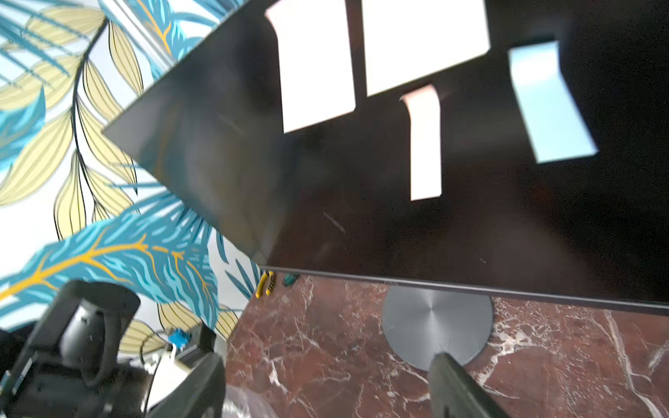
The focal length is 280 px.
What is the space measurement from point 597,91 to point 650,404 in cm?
40.4

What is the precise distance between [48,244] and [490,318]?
84.4 cm

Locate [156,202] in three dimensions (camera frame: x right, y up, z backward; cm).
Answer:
(-45.7, 1.7, -70.7)

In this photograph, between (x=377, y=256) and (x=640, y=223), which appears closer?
(x=640, y=223)

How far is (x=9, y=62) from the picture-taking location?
0.52m

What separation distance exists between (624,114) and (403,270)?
10.41 inches

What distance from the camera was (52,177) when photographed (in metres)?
0.56

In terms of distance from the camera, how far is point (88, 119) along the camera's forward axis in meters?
0.61

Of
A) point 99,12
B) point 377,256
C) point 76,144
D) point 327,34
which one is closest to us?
point 327,34

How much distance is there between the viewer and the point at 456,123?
0.634 feet

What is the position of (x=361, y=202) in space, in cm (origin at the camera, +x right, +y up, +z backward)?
(2.8, 0.7, -29.8)

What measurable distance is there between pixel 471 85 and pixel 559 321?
0.43m

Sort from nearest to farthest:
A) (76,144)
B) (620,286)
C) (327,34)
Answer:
(327,34), (620,286), (76,144)

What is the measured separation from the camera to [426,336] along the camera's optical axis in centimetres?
50.8

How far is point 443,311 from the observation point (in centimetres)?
51.8

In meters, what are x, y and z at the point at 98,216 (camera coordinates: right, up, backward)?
(-0.531, -0.015, -0.615)

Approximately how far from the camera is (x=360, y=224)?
0.33 metres

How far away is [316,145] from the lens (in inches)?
10.18

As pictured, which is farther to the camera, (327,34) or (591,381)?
(591,381)

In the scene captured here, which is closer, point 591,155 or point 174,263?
point 591,155

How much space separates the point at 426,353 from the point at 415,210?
0.32m

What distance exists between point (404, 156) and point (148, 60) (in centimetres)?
78.6

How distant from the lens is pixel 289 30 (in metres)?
0.18
